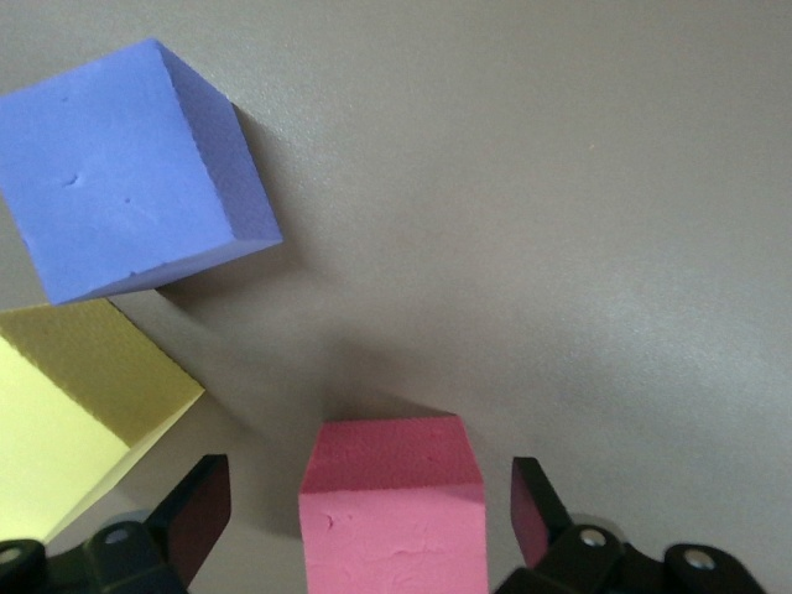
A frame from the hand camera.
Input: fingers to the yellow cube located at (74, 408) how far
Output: Around 3.7 in.
